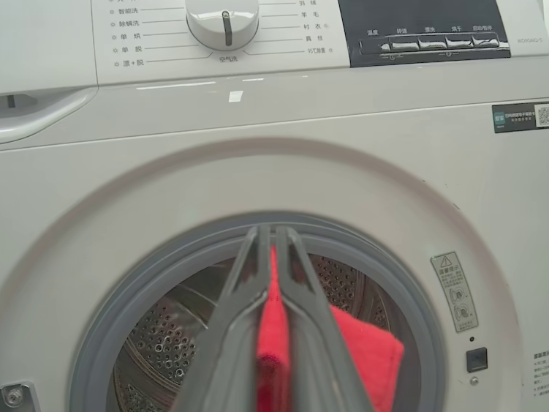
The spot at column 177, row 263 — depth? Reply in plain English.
The depth of the spot at column 177, row 263 is 26.3 centimetres.
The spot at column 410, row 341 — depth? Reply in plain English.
The depth of the spot at column 410, row 341 is 30.4 centimetres.
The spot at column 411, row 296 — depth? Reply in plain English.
The depth of the spot at column 411, row 296 is 29.6 centimetres.
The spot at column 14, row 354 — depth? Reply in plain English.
The depth of the spot at column 14, row 354 is 24.8 centimetres.
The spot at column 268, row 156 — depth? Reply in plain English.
The depth of the spot at column 268, row 156 is 26.9 centimetres.
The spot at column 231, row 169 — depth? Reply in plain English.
The depth of the spot at column 231, row 169 is 26.5 centimetres.
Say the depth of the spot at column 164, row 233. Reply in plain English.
The camera is separated from the spot at column 164, row 233 by 25.9 centimetres.
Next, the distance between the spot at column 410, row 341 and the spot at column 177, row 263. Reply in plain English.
The estimated distance from the spot at column 177, row 263 to the spot at column 410, row 341 is 20.5 centimetres.
